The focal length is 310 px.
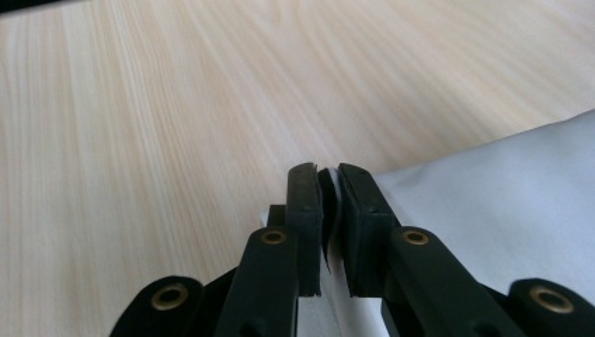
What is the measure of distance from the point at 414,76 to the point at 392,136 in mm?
49

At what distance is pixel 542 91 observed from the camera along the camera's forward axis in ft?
0.582

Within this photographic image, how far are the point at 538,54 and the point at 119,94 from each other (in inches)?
10.14

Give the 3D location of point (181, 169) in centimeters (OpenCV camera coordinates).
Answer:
(-5.7, 0.0, 15.0)

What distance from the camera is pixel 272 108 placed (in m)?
0.169

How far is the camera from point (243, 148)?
0.156 metres

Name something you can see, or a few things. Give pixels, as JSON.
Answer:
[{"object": "white fabric", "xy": [505, 195]}]

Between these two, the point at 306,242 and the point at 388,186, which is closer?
the point at 306,242

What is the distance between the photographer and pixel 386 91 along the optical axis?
0.576 ft

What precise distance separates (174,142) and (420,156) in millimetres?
126

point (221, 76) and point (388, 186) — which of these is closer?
point (388, 186)

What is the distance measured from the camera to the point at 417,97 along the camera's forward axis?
174 millimetres

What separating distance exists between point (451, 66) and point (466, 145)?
0.058m

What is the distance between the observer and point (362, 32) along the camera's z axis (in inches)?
7.93

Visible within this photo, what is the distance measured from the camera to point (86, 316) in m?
0.117

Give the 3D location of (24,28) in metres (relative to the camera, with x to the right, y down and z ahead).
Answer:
(-0.180, -0.092, 0.201)

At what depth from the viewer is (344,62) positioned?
7.37 inches

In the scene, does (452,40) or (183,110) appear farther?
(452,40)
